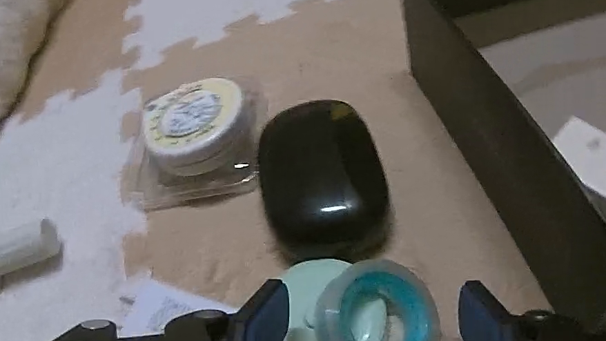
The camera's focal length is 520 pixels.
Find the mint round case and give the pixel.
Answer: (307, 324)
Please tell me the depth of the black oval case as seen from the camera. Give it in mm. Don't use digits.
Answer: Two hundred one millimetres.
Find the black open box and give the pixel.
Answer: (506, 152)
